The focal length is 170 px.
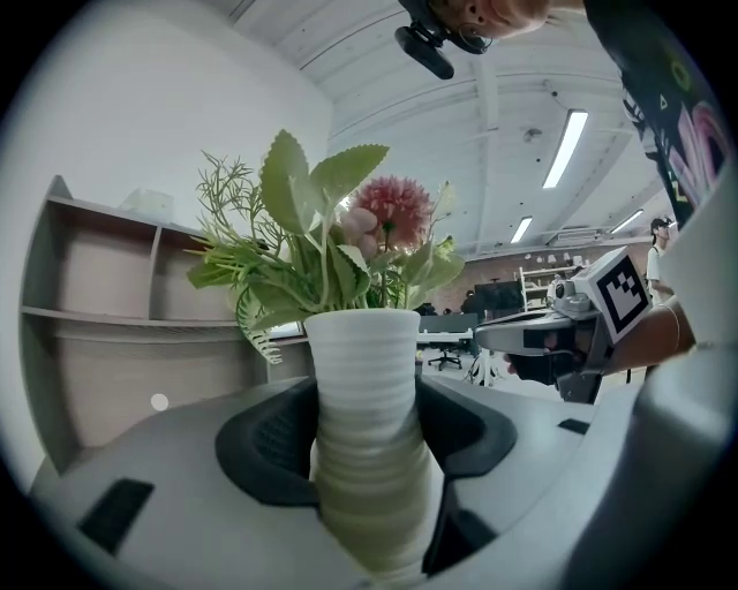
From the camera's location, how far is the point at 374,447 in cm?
6.8

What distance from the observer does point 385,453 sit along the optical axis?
66 mm

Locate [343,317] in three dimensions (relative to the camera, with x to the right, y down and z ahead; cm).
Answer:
(-1.1, 1.0, 7.4)

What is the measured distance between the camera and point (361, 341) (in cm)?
7.4

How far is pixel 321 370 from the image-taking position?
82 millimetres

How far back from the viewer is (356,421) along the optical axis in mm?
72

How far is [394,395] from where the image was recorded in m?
0.08

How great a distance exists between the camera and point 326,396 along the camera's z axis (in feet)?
0.26

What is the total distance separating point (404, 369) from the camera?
80mm

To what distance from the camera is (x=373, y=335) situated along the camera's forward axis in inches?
2.93
